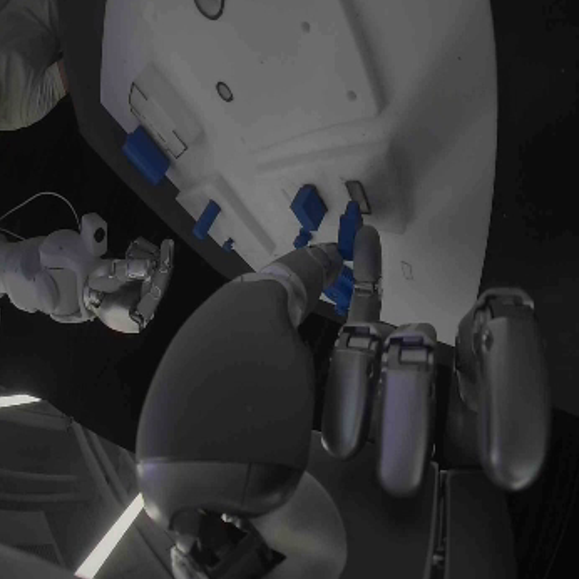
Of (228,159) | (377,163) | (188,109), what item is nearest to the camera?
(377,163)

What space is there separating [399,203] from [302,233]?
0.354ft

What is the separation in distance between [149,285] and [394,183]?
10.85 inches

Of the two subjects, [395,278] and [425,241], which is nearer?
[425,241]

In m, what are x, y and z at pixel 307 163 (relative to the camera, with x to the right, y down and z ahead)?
(0.010, -0.064, 0.138)

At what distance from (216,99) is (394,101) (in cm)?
11.2

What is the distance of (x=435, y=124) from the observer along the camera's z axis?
78mm

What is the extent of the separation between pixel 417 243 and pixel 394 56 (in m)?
0.10

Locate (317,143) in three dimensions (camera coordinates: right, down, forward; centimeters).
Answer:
(1.5, -7.1, 12.9)

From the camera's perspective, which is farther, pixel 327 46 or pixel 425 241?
pixel 425 241

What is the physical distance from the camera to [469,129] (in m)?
0.07

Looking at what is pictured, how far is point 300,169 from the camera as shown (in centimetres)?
14.5

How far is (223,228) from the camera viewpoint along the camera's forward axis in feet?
1.02

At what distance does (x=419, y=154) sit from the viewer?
95 millimetres

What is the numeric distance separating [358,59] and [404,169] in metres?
0.05

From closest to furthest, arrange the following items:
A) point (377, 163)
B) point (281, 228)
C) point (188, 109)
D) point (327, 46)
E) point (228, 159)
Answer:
point (327, 46) → point (377, 163) → point (188, 109) → point (228, 159) → point (281, 228)

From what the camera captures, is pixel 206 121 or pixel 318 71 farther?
pixel 206 121

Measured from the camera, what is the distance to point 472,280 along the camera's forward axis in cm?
12.9

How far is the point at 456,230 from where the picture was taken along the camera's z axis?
0.11 m

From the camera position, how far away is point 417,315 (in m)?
0.21

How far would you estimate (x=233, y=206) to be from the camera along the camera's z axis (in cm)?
24.4

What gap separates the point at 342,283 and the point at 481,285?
13.1cm

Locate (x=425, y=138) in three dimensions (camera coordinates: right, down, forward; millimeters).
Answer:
(61, -58, 86)
